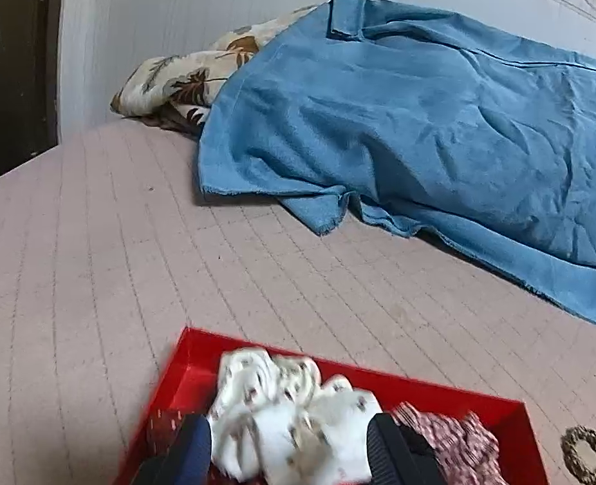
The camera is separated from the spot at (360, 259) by 16.3 in.
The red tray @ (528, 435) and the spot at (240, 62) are 24.9 in apart.
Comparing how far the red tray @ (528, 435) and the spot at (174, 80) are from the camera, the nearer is the red tray @ (528, 435).
